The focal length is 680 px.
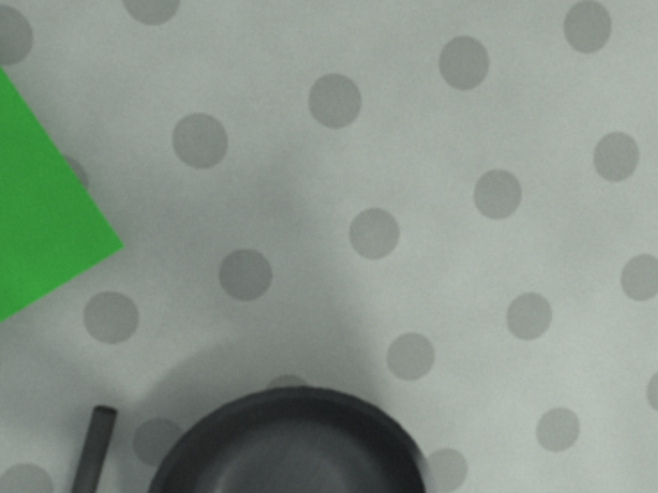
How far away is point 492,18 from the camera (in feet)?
0.633

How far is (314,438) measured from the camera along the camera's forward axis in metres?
0.193

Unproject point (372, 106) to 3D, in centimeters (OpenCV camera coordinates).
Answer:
(1.2, -3.8, 19.1)

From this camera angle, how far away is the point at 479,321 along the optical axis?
20.0cm

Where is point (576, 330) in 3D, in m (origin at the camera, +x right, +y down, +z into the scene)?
(0.076, 0.026, 0.203)

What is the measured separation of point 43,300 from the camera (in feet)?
0.611

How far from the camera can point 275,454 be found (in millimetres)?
192

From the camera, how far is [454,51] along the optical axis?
192mm

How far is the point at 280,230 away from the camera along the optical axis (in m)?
0.191

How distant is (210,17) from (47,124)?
50 millimetres

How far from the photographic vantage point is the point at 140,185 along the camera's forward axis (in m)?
0.187

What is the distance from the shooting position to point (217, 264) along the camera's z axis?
0.625 ft

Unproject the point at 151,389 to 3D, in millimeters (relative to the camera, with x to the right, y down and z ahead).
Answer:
(-49, 40, 191)
